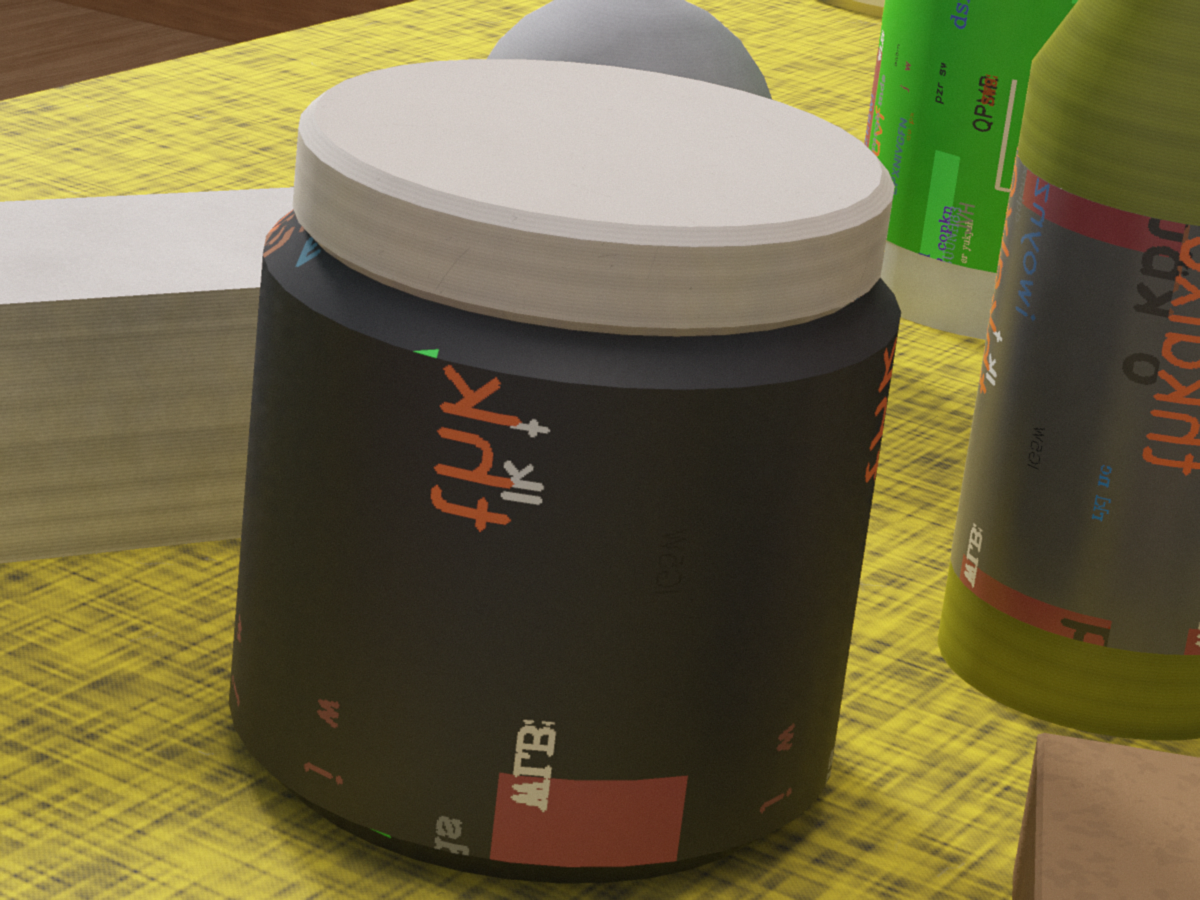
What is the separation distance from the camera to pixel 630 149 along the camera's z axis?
433 millimetres

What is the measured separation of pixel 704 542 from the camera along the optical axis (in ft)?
1.362

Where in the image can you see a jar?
(560, 465)

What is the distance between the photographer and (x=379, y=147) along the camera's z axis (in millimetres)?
420

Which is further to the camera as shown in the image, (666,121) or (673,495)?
(666,121)

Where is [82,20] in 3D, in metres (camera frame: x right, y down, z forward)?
(-0.701, -0.582, 4.295)

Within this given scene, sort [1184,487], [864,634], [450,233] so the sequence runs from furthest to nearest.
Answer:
[864,634] > [1184,487] > [450,233]

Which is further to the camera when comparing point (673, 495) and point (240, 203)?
point (240, 203)

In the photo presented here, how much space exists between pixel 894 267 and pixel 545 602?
0.283 m

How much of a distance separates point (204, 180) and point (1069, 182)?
0.290 meters

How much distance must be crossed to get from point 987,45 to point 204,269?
203 millimetres

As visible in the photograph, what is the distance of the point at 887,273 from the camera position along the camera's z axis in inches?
26.92

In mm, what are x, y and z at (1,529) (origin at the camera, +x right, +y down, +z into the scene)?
(-96, 13, 511)

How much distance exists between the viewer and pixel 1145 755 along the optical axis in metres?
0.440

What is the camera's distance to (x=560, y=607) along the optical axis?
41.4 centimetres

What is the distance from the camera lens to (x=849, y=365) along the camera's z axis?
0.421 m

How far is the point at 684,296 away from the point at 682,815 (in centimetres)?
7.4

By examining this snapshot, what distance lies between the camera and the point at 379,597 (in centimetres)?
42.1
